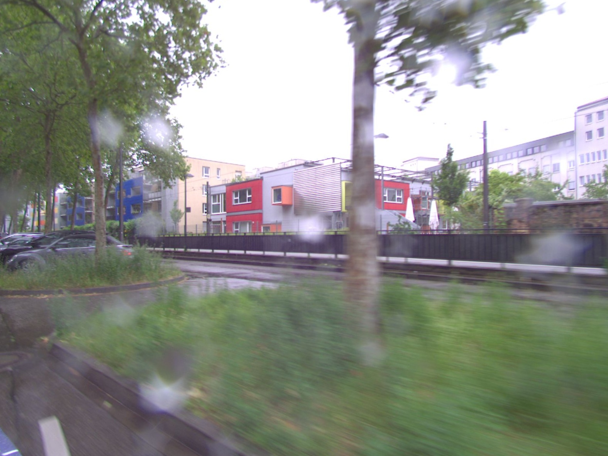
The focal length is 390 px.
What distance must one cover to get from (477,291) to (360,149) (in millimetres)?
3000

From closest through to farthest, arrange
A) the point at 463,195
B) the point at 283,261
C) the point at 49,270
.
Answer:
the point at 49,270, the point at 283,261, the point at 463,195

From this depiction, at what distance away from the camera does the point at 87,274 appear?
389 inches

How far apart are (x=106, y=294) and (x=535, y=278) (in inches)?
411

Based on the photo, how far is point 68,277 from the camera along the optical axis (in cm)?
960

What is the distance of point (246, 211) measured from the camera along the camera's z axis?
1661 inches

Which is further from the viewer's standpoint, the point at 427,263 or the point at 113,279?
the point at 427,263

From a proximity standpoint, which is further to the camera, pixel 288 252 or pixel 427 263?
pixel 288 252

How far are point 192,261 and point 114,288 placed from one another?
1096 cm

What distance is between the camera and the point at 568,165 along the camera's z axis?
7211cm

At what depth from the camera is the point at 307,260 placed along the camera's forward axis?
601 inches

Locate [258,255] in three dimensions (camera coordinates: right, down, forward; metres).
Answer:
(-2.19, 1.27, 18.13)

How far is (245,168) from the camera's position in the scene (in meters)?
64.3

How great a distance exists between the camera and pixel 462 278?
5.92m

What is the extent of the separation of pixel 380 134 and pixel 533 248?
762 centimetres

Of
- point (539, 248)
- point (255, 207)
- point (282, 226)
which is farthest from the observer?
point (255, 207)

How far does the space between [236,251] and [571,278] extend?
536 inches

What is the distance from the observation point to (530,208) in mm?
18246

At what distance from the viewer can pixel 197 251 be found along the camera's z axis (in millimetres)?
24119

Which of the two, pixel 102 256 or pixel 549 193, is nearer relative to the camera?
pixel 102 256

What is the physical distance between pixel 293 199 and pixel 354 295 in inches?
945

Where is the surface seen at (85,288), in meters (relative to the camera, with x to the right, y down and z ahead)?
(-5.47, 1.46, 9.38)

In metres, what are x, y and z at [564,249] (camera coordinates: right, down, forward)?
(5.97, 0.47, 9.18)
